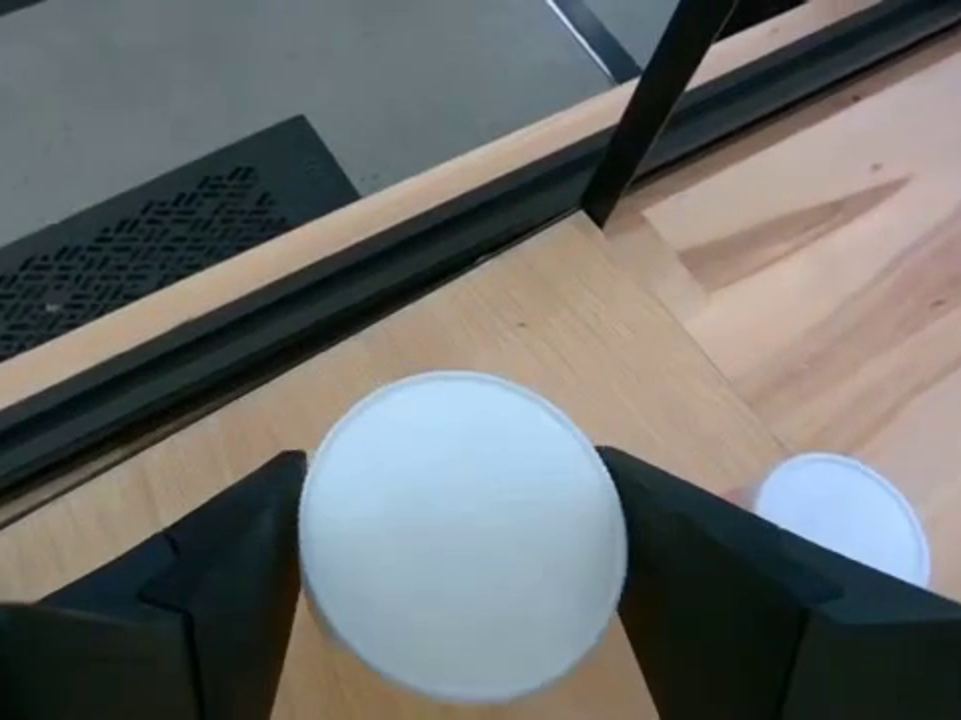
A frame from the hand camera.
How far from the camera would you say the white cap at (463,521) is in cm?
around 8.7 centimetres
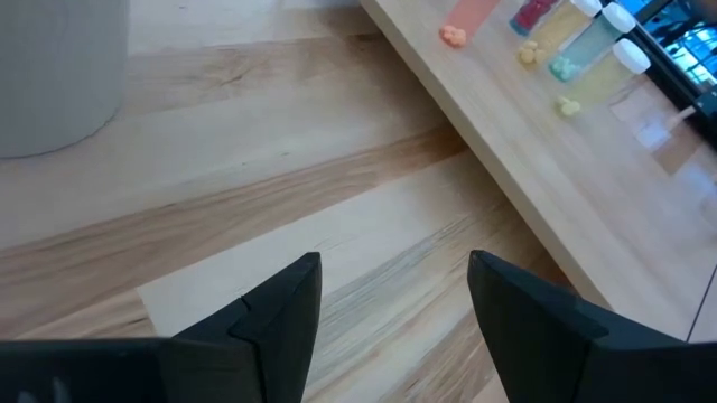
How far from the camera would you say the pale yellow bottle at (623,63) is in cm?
around 24.4 centimetres
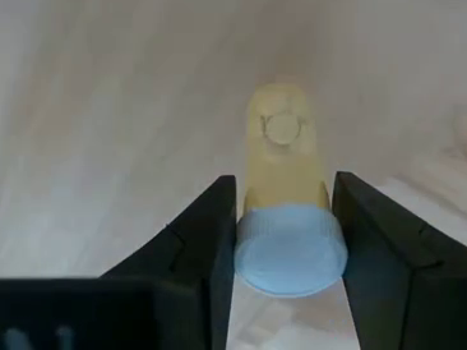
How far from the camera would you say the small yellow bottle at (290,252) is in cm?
around 8.9 centimetres
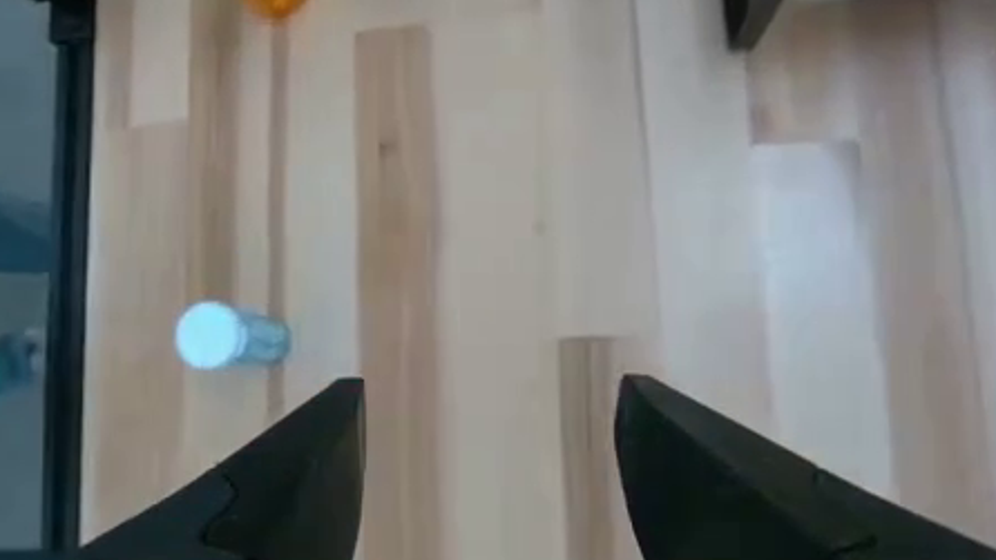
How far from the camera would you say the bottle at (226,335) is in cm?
around 27.8 centimetres
